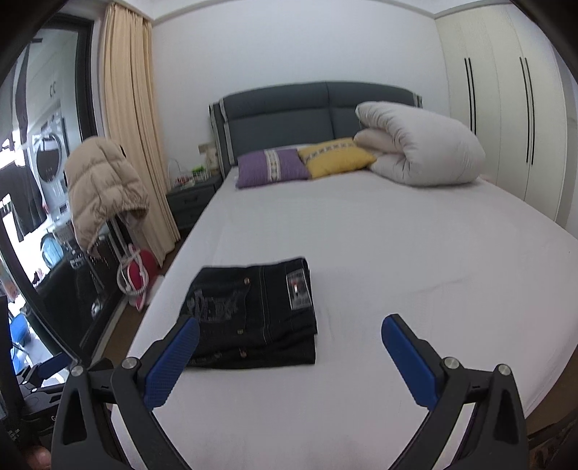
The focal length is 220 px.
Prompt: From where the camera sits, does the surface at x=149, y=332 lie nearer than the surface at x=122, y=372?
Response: No

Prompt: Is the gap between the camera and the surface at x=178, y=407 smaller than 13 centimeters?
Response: No

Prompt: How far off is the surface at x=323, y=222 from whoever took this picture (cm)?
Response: 73.1 centimeters

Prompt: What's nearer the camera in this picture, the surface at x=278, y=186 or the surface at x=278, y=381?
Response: The surface at x=278, y=381

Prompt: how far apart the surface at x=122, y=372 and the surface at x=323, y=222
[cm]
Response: 70.7 centimeters

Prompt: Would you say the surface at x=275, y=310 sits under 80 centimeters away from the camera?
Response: Yes

